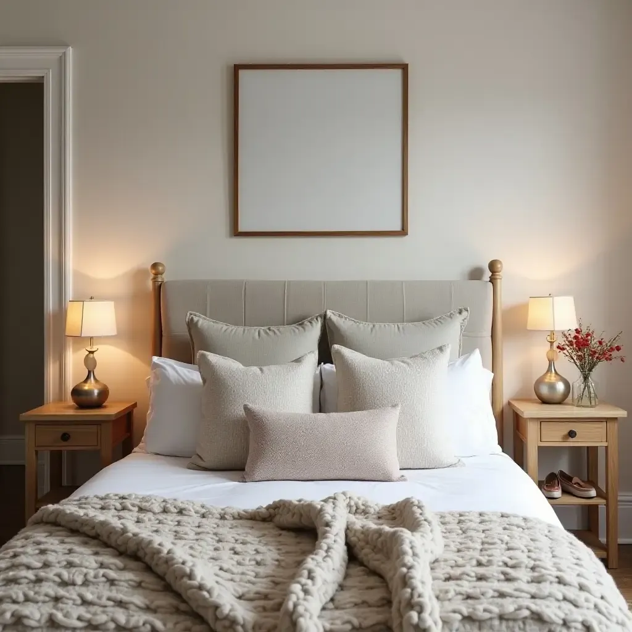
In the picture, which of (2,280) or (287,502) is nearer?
(287,502)

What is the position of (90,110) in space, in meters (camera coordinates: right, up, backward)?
(-1.12, 1.02, -3.22)

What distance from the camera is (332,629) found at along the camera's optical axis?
1.13 m

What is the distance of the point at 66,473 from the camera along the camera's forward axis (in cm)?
326

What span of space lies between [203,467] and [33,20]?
7.87 feet

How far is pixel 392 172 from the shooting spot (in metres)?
3.19

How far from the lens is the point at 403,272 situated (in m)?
3.21

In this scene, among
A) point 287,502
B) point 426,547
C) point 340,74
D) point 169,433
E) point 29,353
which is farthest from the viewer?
point 29,353

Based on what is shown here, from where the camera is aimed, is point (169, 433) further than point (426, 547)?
Yes

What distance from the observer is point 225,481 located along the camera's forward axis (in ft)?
7.28

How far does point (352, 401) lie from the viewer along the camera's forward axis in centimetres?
241

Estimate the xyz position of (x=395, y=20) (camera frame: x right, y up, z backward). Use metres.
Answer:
(0.39, 1.44, -3.18)

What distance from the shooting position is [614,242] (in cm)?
320

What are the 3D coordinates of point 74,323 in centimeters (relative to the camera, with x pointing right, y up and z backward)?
(-110, -3, -297)

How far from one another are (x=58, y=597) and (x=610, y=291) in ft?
9.28

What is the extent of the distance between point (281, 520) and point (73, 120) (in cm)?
245

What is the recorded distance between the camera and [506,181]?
3.19 metres

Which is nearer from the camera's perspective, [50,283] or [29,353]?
[50,283]

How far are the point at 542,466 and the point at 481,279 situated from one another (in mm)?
970

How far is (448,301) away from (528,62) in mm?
1249

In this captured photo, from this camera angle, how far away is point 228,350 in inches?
107

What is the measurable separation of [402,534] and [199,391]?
1434 mm

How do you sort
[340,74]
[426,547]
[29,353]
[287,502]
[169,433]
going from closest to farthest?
1. [426,547]
2. [287,502]
3. [169,433]
4. [340,74]
5. [29,353]
